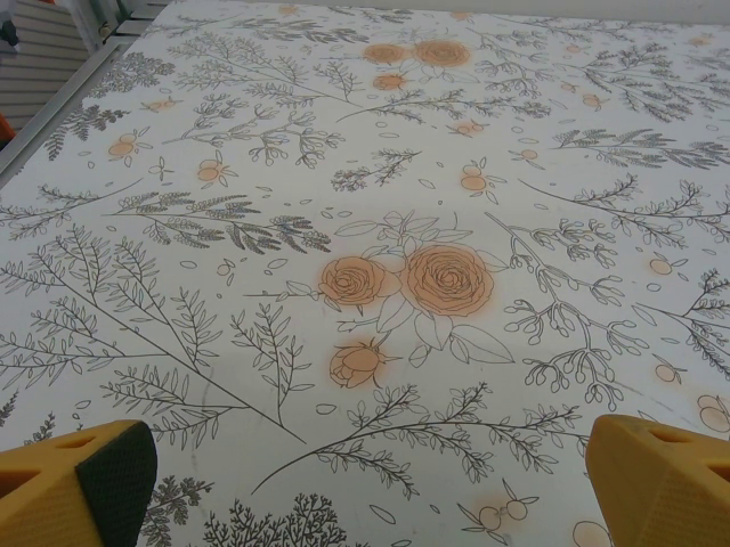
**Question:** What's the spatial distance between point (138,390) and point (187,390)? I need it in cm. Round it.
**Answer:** It's about 2 cm.

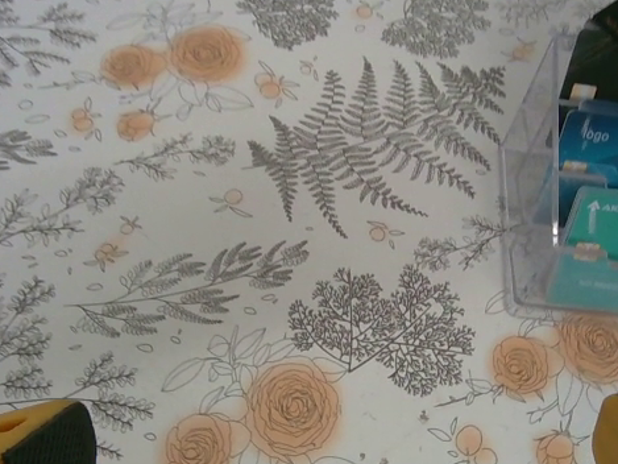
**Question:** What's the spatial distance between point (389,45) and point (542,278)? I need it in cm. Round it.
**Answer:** It's about 16 cm.

